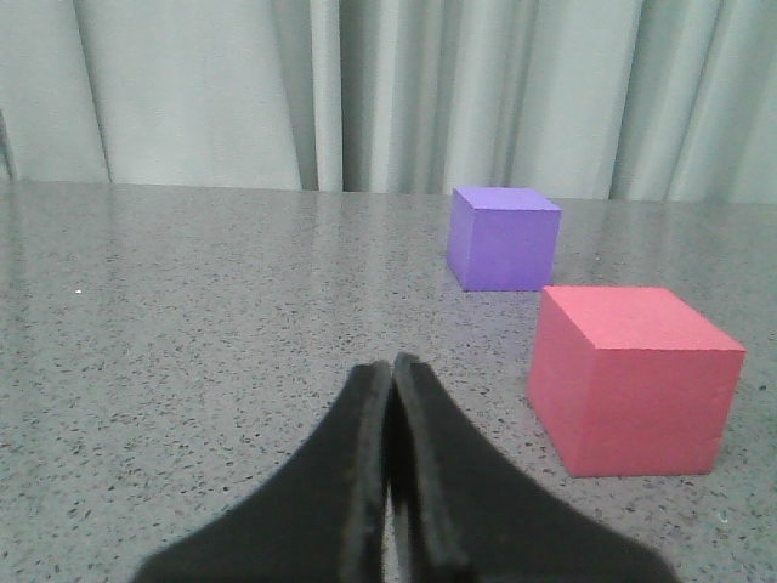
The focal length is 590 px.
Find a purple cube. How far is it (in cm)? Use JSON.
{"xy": [504, 237], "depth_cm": 40.1}
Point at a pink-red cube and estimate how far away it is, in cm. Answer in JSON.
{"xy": [631, 378], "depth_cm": 22.6}
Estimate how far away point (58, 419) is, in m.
0.258
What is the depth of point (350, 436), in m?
0.088
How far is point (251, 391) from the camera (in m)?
0.284
